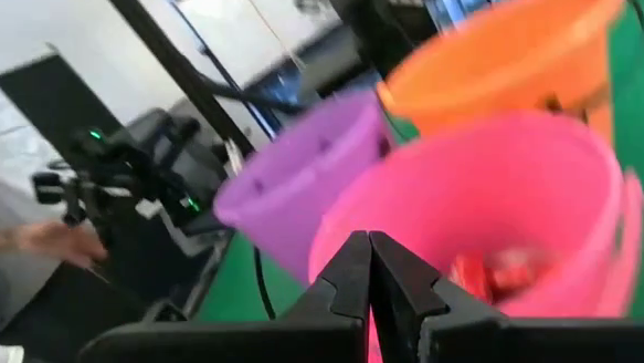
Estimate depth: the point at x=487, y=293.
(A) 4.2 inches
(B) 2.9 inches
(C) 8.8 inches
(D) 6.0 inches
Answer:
(C) 8.8 inches
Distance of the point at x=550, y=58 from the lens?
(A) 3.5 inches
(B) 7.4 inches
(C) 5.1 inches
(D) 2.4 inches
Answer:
(B) 7.4 inches
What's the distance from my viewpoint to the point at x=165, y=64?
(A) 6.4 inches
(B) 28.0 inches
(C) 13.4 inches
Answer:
(B) 28.0 inches
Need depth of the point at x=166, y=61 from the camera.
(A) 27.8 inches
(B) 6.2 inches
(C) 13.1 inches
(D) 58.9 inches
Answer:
(A) 27.8 inches
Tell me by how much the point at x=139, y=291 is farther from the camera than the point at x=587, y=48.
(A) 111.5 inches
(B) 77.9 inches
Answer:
(B) 77.9 inches
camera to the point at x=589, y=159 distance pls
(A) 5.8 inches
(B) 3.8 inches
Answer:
(A) 5.8 inches
